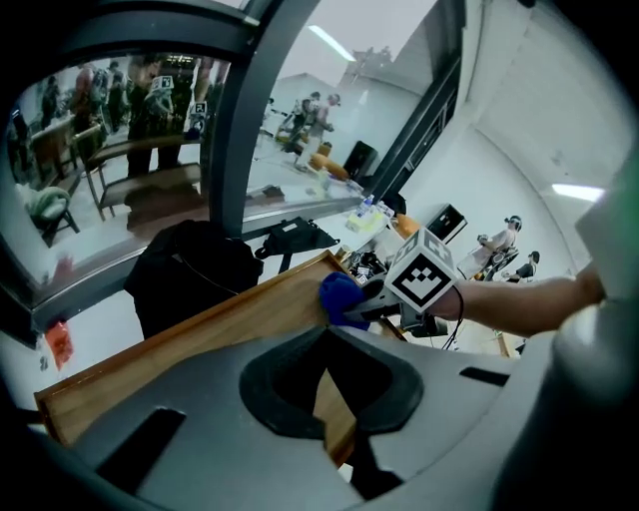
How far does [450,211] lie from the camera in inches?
91.74

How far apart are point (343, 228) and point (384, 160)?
1.06 m

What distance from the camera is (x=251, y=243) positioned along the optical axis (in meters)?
0.63

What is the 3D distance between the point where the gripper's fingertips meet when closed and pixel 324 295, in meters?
0.15

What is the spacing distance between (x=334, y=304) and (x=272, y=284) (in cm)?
11.5

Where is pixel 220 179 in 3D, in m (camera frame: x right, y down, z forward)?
(-0.284, -0.208, 0.346)

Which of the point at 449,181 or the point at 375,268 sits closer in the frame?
the point at 375,268

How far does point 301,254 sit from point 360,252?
38.76 inches

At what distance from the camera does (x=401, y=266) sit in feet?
0.54

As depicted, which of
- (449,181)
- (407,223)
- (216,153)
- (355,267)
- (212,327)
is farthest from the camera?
(449,181)

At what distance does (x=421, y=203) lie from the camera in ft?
7.80

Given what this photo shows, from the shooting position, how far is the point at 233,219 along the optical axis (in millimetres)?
447

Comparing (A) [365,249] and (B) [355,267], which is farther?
(A) [365,249]

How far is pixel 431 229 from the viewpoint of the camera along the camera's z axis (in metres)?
2.69

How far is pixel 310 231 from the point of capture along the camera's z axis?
2.514 ft

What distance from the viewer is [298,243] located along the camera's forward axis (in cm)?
71.7

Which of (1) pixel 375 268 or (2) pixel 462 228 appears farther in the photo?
(2) pixel 462 228

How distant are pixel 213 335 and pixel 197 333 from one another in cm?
2.2

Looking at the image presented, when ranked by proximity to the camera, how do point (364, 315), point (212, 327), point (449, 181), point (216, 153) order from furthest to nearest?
point (449, 181)
point (216, 153)
point (364, 315)
point (212, 327)

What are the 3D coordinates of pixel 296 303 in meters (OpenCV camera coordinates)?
(-0.047, 0.088, 0.257)

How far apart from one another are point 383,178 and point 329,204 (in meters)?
0.89

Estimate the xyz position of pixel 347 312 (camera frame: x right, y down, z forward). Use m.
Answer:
(0.043, 0.101, 0.247)

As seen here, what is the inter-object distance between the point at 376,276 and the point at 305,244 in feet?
1.68

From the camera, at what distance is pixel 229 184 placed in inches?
13.88

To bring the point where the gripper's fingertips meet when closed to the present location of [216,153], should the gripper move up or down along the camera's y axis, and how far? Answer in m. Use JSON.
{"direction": "up", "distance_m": 0.334}

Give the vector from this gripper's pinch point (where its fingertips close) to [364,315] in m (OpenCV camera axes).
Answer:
(0.060, 0.047, 0.119)

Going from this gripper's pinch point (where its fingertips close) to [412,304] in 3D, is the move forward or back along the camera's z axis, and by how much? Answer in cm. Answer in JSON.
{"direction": "forward", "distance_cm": 5.8}
